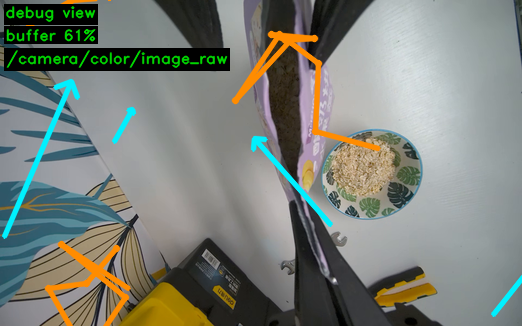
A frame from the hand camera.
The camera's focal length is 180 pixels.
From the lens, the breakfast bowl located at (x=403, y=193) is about 25.1 cm away.
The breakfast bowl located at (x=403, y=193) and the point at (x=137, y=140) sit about 48.3 cm from each other.
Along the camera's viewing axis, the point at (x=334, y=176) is 28.6 cm out.
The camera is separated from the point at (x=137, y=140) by 38.4 cm.
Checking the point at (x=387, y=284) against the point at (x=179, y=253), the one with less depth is the point at (x=387, y=284).
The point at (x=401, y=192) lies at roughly 25.2 cm from the camera.
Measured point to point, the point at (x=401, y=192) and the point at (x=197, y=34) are 29.4 cm apart.
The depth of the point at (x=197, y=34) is 6.8 cm.
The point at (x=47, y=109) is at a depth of 39.1 cm.
